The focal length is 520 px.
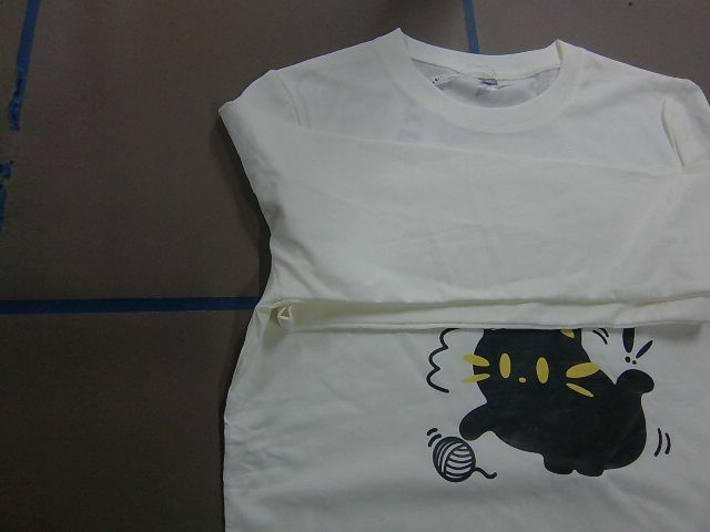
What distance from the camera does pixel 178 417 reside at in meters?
0.36

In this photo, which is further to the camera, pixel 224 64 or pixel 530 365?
pixel 224 64

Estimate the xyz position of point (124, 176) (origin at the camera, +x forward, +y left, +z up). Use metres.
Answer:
(0.405, 0.181, 0.073)

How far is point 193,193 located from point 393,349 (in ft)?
0.65

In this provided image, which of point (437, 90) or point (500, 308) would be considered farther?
point (437, 90)

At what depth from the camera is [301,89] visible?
0.45m

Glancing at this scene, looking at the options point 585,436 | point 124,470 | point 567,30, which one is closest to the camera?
point 124,470

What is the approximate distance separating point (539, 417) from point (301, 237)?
230 mm

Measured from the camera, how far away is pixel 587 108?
19.50 inches

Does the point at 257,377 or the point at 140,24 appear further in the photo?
the point at 140,24

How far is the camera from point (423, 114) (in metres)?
0.47

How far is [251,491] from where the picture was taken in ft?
1.14

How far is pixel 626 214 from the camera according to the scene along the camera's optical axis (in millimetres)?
462

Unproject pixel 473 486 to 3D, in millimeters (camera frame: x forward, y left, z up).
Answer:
(368, -84, -155)

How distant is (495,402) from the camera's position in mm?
391

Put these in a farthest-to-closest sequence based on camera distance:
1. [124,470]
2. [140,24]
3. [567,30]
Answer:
[567,30] → [140,24] → [124,470]

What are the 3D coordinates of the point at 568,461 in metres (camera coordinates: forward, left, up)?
(0.385, -0.159, -0.144)

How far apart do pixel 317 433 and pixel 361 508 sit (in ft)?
0.19

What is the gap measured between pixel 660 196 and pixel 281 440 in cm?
39.9

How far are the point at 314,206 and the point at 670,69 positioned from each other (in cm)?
40.4

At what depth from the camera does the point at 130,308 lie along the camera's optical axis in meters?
0.37

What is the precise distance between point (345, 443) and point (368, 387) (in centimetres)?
4.3

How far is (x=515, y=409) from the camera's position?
0.39 meters
